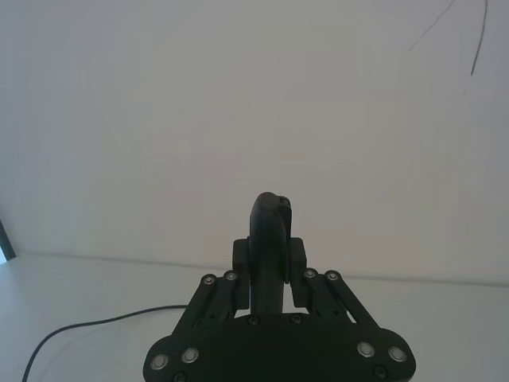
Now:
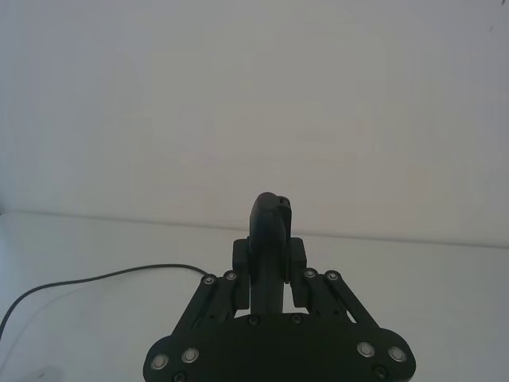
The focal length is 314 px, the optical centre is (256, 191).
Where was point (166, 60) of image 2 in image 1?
[178, 119]
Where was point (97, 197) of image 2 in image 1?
[108, 240]
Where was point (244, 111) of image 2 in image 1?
[248, 163]
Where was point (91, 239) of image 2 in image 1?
[102, 282]
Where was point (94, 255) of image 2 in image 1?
[106, 298]
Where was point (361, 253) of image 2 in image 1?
[358, 293]
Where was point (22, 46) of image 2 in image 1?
[50, 107]
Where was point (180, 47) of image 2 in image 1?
[191, 108]
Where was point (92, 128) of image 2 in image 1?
[108, 177]
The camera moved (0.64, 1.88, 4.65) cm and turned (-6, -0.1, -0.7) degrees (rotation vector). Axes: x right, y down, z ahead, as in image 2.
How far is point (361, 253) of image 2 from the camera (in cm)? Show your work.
Match in image 1: (358, 293)
Lens distortion: small
With the camera's turn undone = (358, 293) rotated by (6, 0.1, 0.7) degrees = (355, 259)
Shift in x = 355 − 361 = -6 px, too small to triangulate
Estimated depth ≈ 45.1 cm
